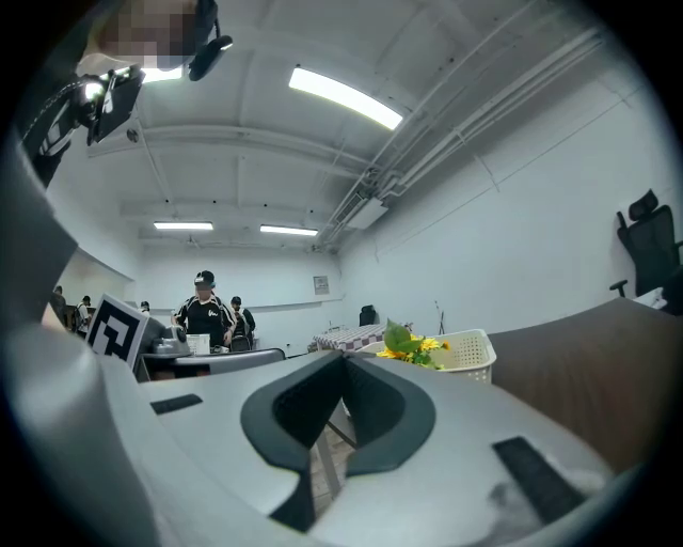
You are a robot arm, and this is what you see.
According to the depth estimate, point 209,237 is 3.16 m from the camera.
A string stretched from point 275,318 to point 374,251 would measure 2.86 m.
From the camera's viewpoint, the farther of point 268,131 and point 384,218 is point 384,218.
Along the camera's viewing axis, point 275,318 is 3.69 m out.
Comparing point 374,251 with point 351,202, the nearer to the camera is point 351,202.
